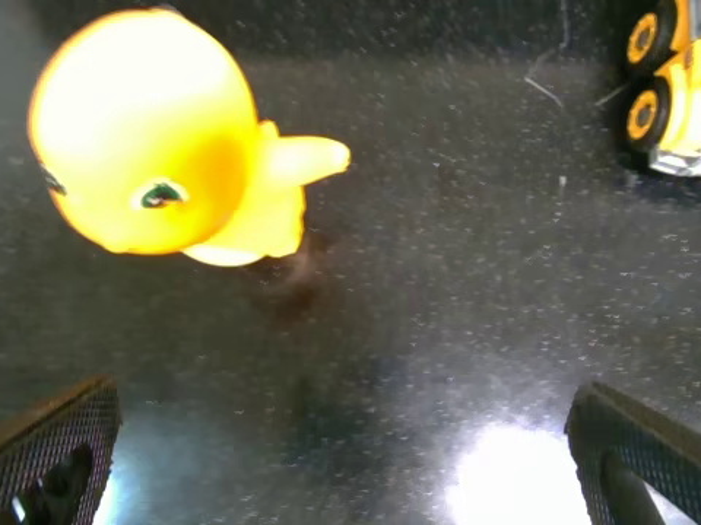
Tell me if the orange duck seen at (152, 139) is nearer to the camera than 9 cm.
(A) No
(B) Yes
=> (A)
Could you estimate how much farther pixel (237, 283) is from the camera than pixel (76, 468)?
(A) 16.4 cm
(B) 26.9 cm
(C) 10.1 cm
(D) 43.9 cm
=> (A)
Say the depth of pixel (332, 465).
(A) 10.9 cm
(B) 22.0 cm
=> (B)
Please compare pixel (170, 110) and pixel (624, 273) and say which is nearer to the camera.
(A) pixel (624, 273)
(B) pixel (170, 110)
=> (B)
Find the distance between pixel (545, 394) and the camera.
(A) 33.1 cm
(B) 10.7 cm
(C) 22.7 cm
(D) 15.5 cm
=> (C)
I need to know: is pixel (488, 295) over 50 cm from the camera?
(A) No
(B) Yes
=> (A)
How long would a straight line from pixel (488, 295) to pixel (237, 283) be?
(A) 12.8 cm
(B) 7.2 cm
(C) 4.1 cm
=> (A)
